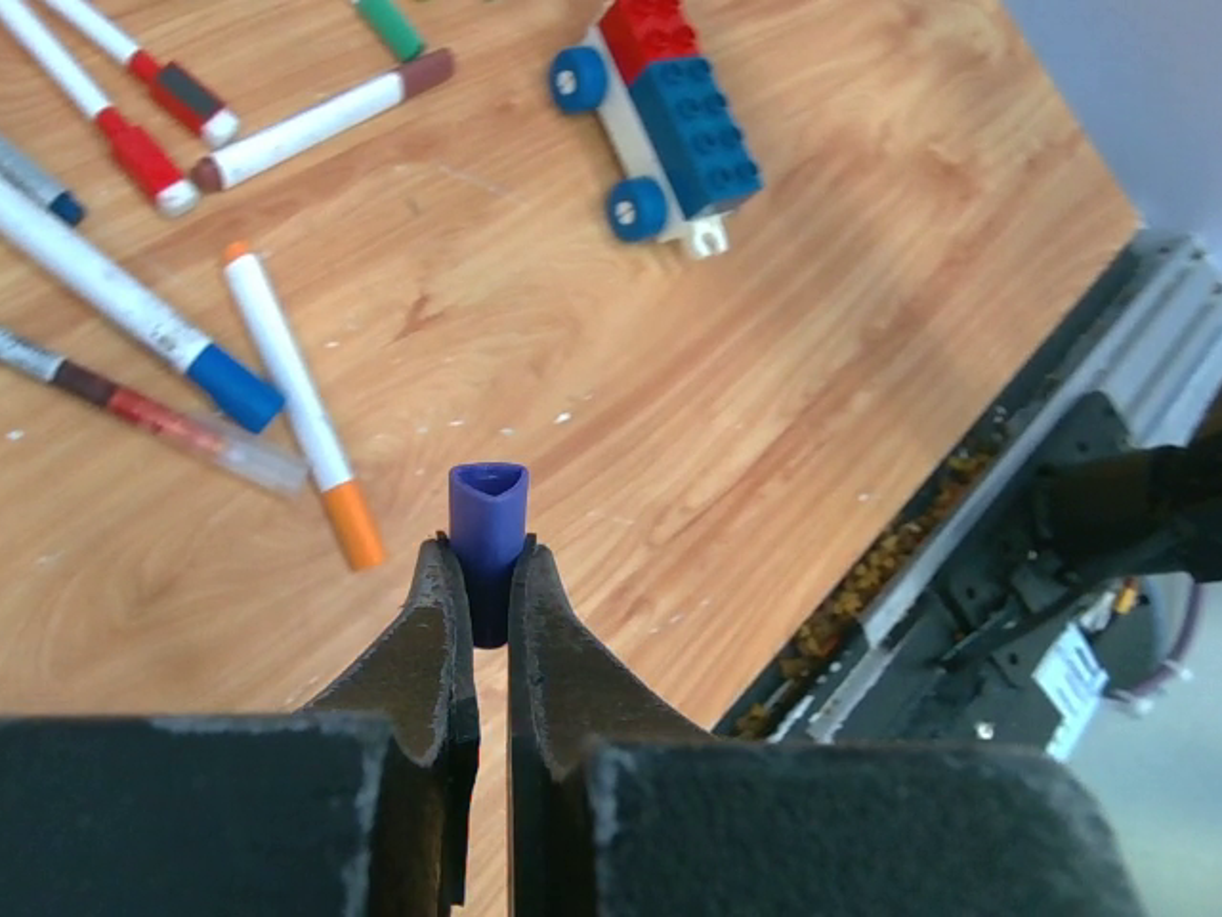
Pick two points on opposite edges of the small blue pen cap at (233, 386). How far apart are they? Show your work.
True span ~ 3.1 cm
Edges: (199, 357), (271, 419)
Span in the image = sqrt((271 - 199)**2 + (419 - 357)**2) = 95 px
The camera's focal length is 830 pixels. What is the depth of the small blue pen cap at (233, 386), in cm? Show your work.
Depth = focal length * true span / span in the image = 830 * 3.1 / 95 = 27.1 cm
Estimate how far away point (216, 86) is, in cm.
30.6
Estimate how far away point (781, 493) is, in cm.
37.6
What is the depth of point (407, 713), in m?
0.077
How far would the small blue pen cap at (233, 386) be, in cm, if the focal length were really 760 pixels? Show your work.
Depth = focal length * true span / span in the image = 760 * 3.1 / 95 = 24.8 cm
